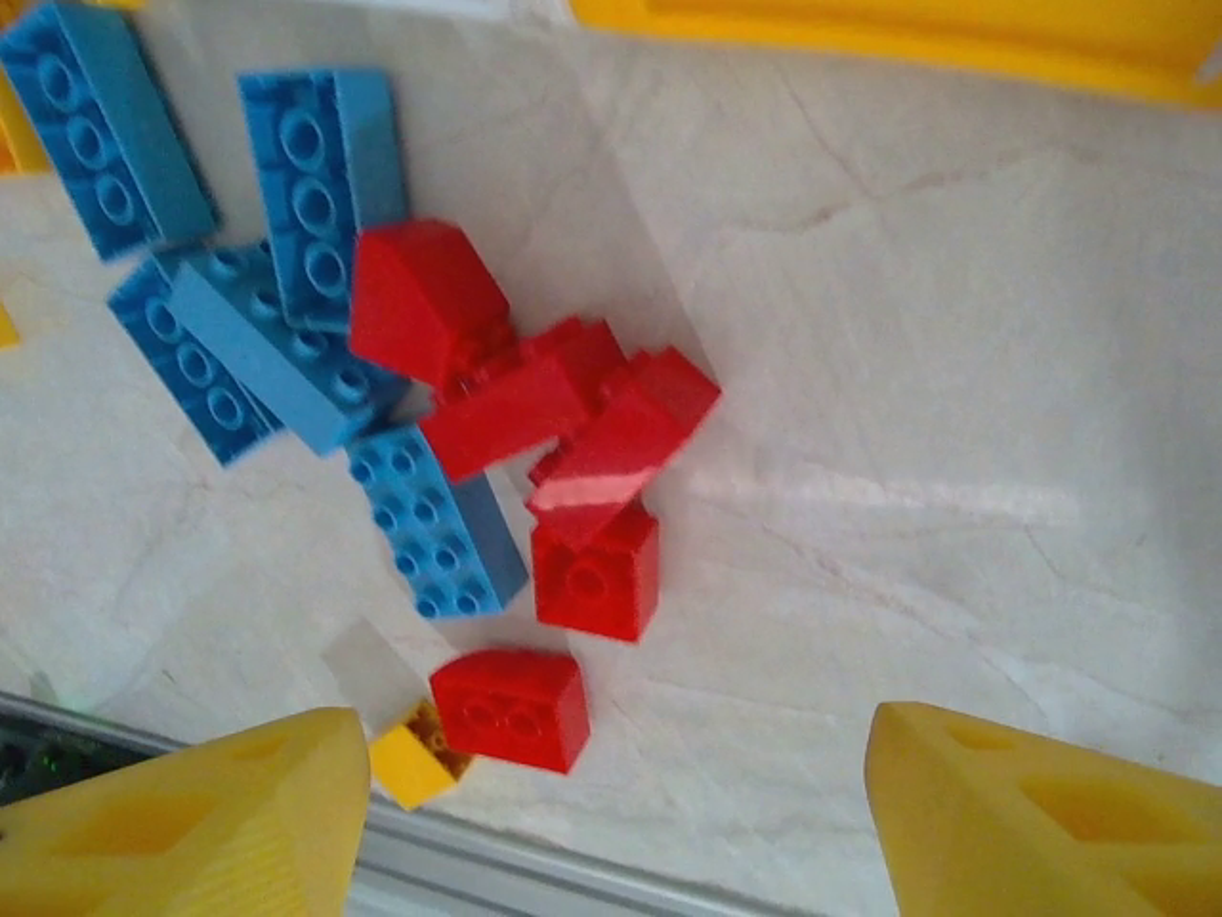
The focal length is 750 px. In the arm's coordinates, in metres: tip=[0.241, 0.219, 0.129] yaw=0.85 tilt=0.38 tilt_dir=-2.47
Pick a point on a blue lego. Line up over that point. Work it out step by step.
Blue lego: pixel (83, 81)
Where the gripper would land: (776, 431)
Offset right in the picture ≈ -0.193 m
Offset up in the picture ≈ 0.089 m
Picture right, in the arm's axes = (cos(yaw), sin(yaw)) = (cos(0.85), sin(0.85)) = (0.660, 0.751)
Picture up, in the arm's axes = (-sin(yaw), cos(yaw)) = (-0.751, 0.660)
Move = offset right × picture right + offset up × picture up = -0.193 × (0.660, 0.751) + 0.089 × (-0.751, 0.660) = (-0.194, -0.086) m
Goal = tip + move = (0.241, 0.219) + (-0.194, -0.086) = (0.047, 0.133) m
Length of the move = √((-0.194)² + (-0.086)²) = 0.212 m
Already lined up (within 0.02 m)? 0.212 ≥ 0.02, so no
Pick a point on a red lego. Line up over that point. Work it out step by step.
Red lego: pixel (510, 705)
Where the gripper would land: (776, 431)
Offset right in the picture ≈ -0.075 m
Offset up in the picture ≈ -0.096 m
Picture right, in the arm's axes = (cos(yaw), sin(yaw)) = (cos(0.85), sin(0.85)) = (0.660, 0.751)
Picture up, in the arm's axes = (-sin(yaw), cos(yaw)) = (-0.751, 0.660)
Move = offset right × picture right + offset up × picture up = -0.075 × (0.660, 0.751) + (-0.096) × (-0.751, 0.660) = (0.023, -0.120) m
Goal = tip + move = (0.241, 0.219) + (0.023, -0.120) = (0.264, 0.099) m
Length of the move = √(0.023² + (-0.120)²) = 0.122 m
Already lined up (within 0.02 m)? 0.122 ≥ 0.02, so no
